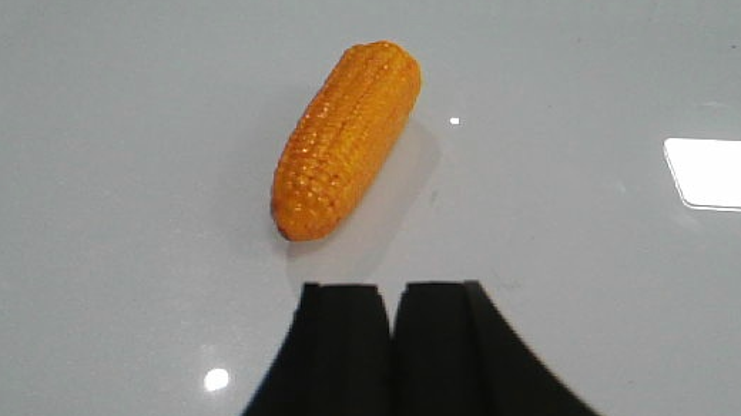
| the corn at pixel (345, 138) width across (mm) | 46 |
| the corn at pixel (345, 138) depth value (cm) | 32.3 |
